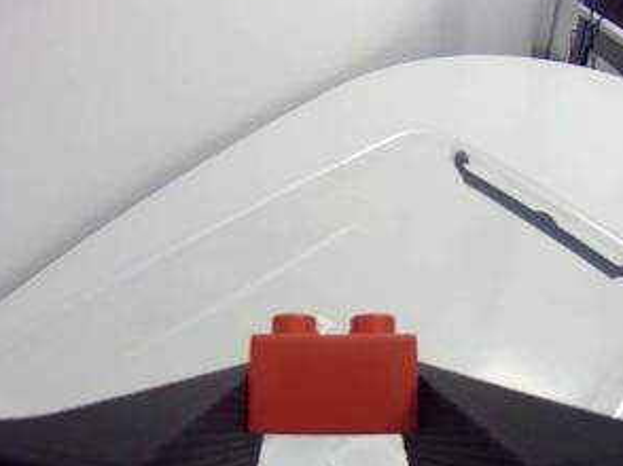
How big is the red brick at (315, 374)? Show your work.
True size ≈ 3.3 cm
Endpoints: (248, 374), (418, 374)
Size in pixels = 418 - 248 = 170 px
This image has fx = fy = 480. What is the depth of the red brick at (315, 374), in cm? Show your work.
Distance from the camera = focal length × true size / size in pixels = 480 × 3.3 / 170 = 9.3 cm
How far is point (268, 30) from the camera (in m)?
0.571
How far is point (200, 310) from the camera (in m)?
0.403
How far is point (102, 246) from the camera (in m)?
0.461
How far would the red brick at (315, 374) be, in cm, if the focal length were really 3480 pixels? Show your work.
Distance from the camera = focal length × true size / size in pixels = 3480 × 3.3 / 170 = 67.6 cm
